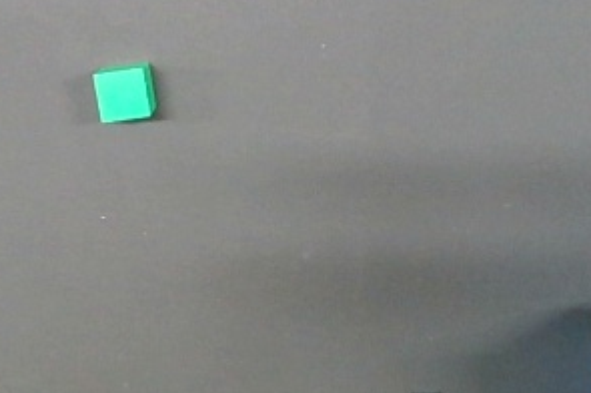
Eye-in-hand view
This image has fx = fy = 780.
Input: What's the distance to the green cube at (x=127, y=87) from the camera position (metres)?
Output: 0.560 metres.
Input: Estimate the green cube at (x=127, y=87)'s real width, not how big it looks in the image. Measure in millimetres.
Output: 41 millimetres.
